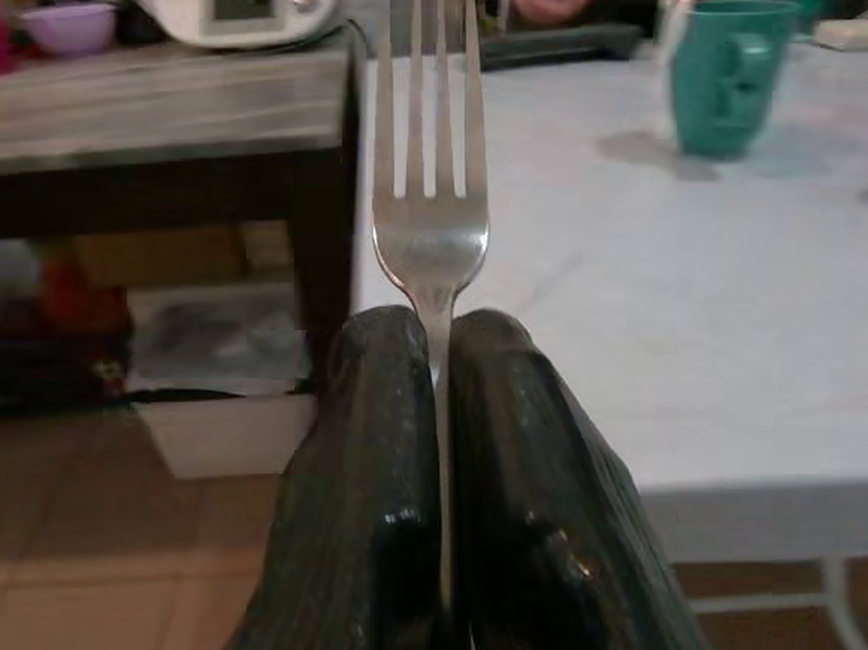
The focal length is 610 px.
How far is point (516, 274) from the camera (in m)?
0.318
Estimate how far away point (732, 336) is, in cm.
26.5
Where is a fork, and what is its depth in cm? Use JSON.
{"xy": [431, 239], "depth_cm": 11.8}
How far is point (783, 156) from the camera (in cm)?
45.7
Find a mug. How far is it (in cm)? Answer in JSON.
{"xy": [734, 48], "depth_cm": 38.1}
